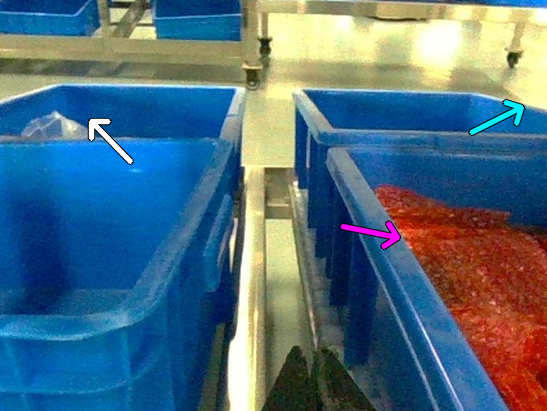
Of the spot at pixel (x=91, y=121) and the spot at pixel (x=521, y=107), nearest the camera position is the spot at pixel (x=521, y=107).
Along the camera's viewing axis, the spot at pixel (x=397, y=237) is 30.0 centimeters out.
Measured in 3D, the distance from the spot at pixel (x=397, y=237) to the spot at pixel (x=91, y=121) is 79.5 centimeters.
